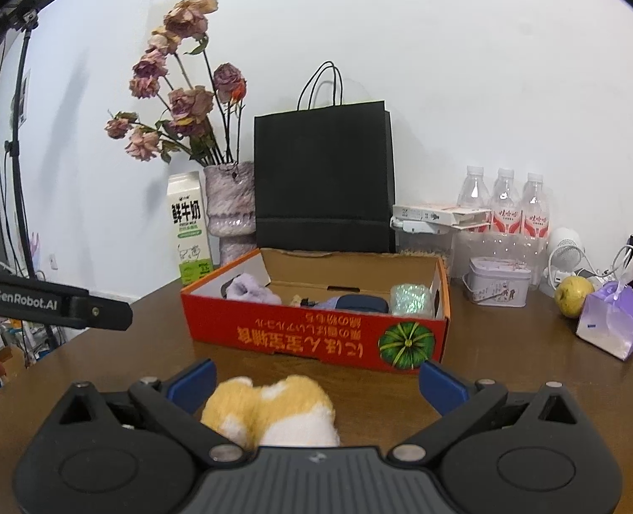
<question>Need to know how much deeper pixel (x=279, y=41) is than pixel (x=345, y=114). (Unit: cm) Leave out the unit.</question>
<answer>10.1</answer>
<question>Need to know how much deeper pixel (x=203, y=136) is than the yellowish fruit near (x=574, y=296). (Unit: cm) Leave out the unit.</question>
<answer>17.7</answer>
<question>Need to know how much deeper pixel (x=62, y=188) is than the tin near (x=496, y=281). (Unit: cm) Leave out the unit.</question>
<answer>56.4</answer>
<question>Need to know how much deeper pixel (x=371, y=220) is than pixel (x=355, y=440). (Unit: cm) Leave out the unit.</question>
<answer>28.3</answer>
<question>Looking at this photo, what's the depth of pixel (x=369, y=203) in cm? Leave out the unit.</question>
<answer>49.6</answer>
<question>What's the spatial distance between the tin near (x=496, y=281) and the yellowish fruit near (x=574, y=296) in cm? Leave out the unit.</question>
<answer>13.6</answer>
